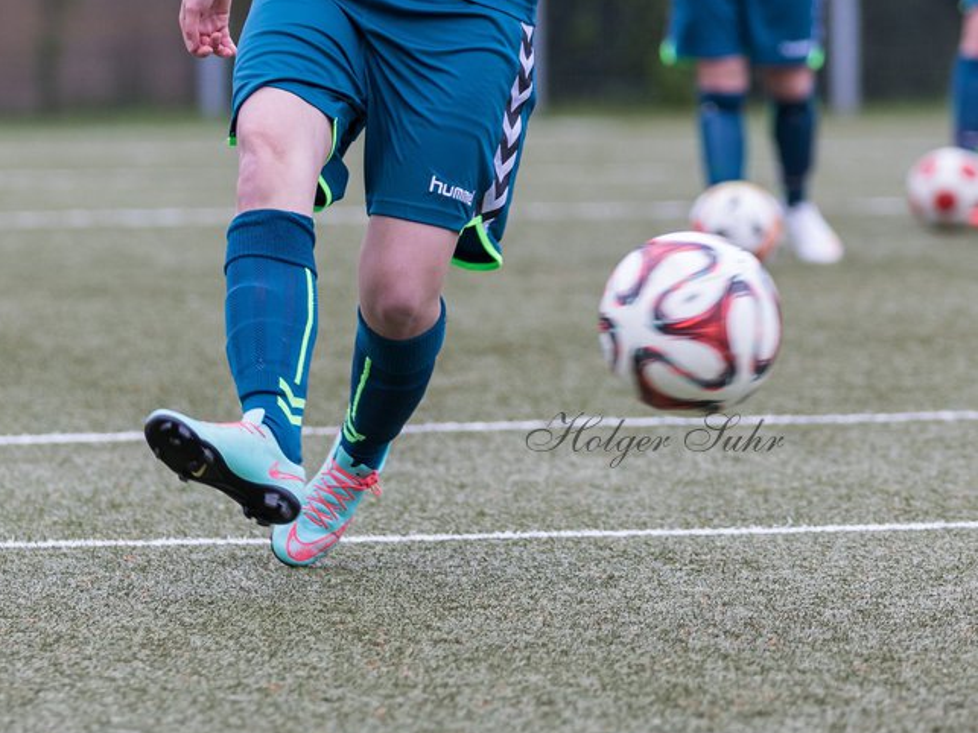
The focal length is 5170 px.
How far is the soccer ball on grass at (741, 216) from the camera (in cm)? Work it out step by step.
Edge pixels: (696, 199), (781, 240)
Real size ≈ 28.1 cm
Size in pixels = √((781 − 696)² + (240 − 199)²) = 94 px
Distance = focal length × real size ÷ size in pixels = 5170 × 28.1 ÷ 94 = 1545.5 cm
